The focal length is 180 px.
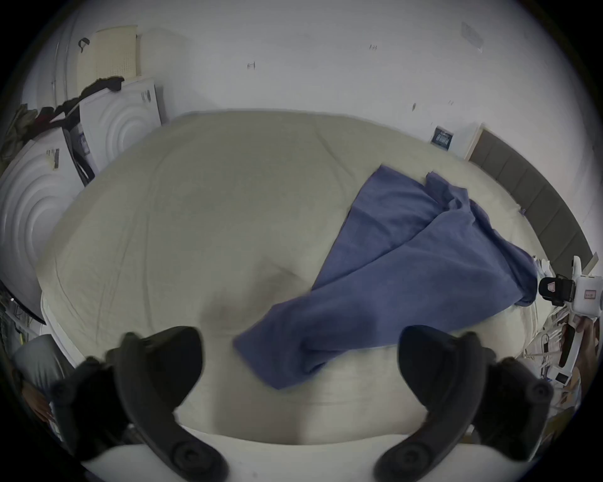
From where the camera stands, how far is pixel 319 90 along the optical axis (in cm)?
75.6

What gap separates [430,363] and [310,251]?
7.43 inches

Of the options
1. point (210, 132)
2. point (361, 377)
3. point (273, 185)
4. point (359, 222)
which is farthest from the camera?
point (210, 132)

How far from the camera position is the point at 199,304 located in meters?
0.164

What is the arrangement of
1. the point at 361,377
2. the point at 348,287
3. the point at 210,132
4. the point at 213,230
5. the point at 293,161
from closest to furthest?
the point at 361,377
the point at 348,287
the point at 213,230
the point at 293,161
the point at 210,132

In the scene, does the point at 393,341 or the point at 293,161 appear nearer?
the point at 393,341

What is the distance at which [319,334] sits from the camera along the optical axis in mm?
154

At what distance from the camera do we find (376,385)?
4.97 inches

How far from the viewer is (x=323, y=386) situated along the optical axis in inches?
5.00

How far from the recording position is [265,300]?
18.0cm

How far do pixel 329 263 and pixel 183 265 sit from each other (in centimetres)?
18.5

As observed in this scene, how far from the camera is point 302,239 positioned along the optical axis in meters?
0.241

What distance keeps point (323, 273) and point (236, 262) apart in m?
0.105

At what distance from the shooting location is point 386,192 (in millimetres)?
329

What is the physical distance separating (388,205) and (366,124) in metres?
0.752

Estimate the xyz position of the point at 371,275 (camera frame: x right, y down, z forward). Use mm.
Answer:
(83, 41, 199)

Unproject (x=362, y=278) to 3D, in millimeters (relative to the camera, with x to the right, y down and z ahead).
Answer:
(70, 42, 197)

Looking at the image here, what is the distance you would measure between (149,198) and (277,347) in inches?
14.35

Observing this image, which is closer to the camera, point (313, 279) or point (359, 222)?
point (313, 279)

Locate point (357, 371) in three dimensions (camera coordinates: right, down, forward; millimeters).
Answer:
(54, 125, 137)

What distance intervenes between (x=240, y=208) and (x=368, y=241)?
202 millimetres

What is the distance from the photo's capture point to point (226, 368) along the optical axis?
0.418 ft

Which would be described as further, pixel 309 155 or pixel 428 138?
pixel 428 138
